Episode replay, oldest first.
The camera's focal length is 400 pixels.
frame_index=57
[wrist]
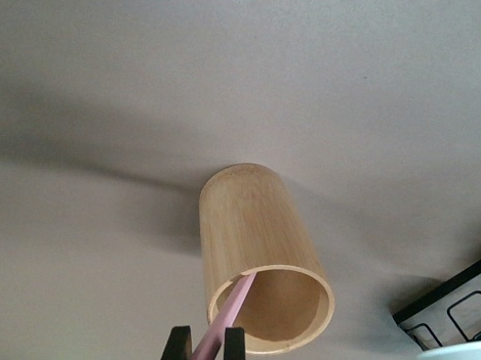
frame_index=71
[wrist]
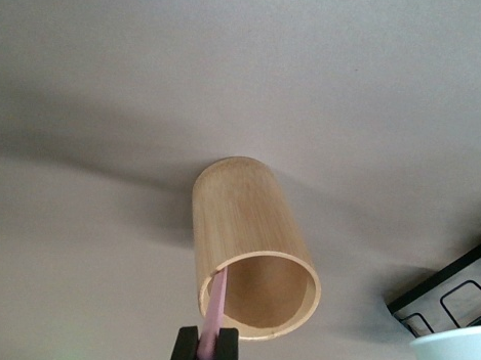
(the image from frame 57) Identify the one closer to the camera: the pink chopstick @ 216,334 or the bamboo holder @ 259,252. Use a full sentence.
The pink chopstick @ 216,334 and the bamboo holder @ 259,252 differ in depth, and the closer of them is the pink chopstick.
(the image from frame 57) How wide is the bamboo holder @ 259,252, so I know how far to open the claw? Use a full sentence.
For the bamboo holder @ 259,252, the width is 74mm.
